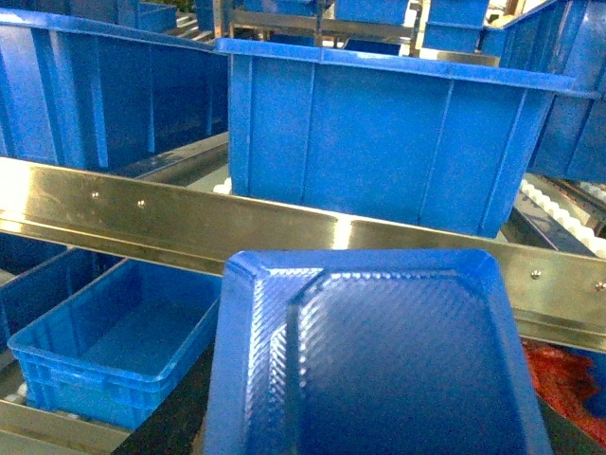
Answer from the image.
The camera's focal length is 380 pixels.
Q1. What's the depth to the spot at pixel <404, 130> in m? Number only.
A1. 0.380

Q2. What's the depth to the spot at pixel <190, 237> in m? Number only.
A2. 0.424

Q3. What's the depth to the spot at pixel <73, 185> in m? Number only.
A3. 0.424

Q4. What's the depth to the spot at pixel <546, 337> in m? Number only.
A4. 0.385

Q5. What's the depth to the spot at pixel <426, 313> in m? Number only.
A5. 0.073

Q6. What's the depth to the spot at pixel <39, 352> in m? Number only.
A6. 0.697

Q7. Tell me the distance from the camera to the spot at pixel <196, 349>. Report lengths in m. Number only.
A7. 0.781

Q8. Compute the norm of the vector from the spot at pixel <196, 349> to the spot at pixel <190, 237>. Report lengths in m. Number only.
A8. 0.437

